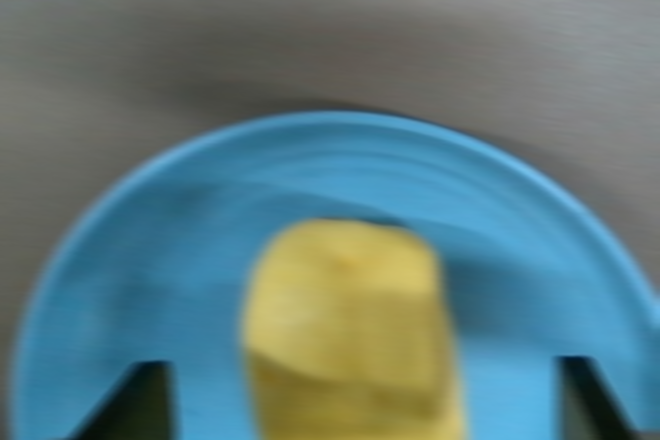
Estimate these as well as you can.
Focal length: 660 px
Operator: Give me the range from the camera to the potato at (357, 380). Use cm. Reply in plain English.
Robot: Seen from the camera, the potato at (357, 380) lies at a depth of 15.7 centimetres.
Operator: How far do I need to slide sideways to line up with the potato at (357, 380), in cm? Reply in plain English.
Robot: Lining my fingers up with the potato at (357, 380) takes a sideways move of 0.2 centimetres to the left.
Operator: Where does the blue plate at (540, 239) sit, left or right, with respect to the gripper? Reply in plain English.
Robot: To bring the tool in line with the blue plate at (540, 239), nudge it right.
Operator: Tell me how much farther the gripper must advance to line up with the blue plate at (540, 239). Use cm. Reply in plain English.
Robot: The approach-axis offset between the TCP and the blue plate at (540, 239) is 2.7 centimetres.
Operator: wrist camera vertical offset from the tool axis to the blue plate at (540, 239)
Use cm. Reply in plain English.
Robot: In the wrist view, the vertical jog that puts the tool tip in line with the blue plate at (540, 239) is 2.8 centimetres up.
